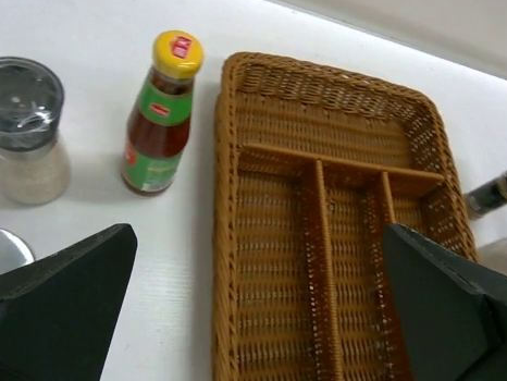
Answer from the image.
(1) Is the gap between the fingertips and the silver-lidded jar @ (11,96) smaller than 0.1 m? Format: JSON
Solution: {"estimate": false}
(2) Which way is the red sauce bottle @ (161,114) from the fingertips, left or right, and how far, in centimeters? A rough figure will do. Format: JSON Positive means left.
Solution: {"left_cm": 8}
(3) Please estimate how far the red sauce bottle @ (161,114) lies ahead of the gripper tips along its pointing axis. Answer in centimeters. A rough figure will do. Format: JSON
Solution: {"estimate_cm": 16}
